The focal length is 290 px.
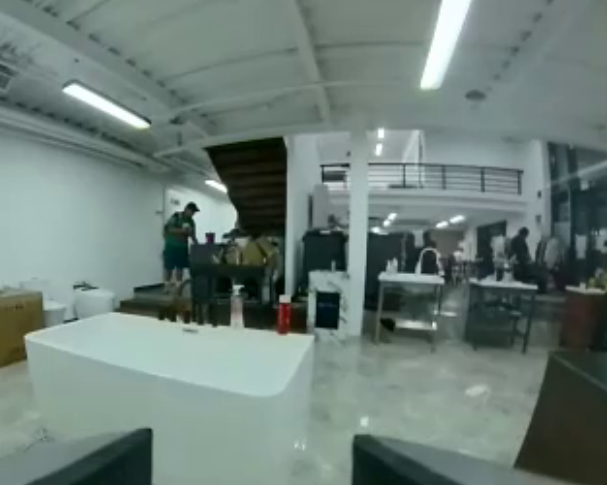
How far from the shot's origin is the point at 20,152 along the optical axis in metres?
2.487

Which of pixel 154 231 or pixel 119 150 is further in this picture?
pixel 154 231

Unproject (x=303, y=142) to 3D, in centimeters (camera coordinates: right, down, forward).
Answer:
(2.6, -166.8, 486.5)

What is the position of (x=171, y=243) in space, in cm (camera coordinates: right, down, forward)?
(-214.2, -2.6, 445.0)

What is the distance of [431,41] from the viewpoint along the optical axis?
1956 mm

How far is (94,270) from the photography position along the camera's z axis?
355.3 cm

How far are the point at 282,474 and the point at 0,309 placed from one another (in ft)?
8.826

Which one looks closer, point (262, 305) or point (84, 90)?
point (84, 90)

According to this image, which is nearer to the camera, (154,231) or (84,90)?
(84,90)

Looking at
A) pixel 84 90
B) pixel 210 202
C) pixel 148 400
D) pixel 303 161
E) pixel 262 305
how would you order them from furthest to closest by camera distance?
pixel 210 202 > pixel 303 161 > pixel 262 305 > pixel 84 90 > pixel 148 400

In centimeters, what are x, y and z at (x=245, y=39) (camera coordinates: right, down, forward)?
(-44.7, -182.6, 236.4)

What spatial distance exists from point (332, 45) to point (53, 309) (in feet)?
12.597

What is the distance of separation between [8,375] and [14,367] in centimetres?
19.4

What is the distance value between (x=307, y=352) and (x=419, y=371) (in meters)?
1.716

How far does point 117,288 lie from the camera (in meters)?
3.982

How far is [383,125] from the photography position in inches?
148.87

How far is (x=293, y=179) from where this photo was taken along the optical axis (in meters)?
4.197

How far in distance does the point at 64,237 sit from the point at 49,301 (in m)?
0.962

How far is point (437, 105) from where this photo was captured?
3.596m

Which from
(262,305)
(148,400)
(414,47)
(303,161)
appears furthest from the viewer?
(303,161)

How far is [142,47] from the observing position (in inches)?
87.03

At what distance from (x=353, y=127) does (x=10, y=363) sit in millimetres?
4673

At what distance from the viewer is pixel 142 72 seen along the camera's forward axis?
8.380 ft
